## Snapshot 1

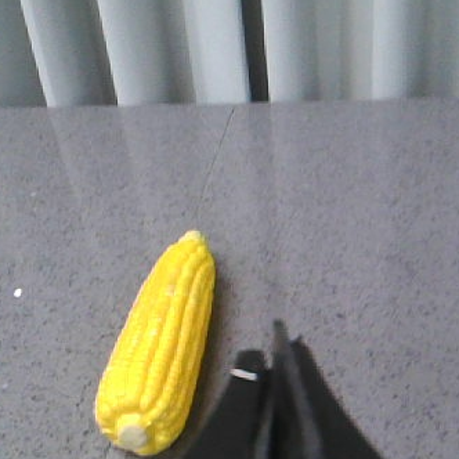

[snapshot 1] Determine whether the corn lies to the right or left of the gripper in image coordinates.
left

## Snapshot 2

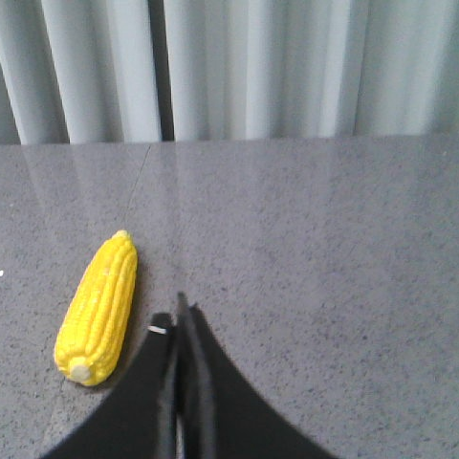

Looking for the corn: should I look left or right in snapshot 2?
left

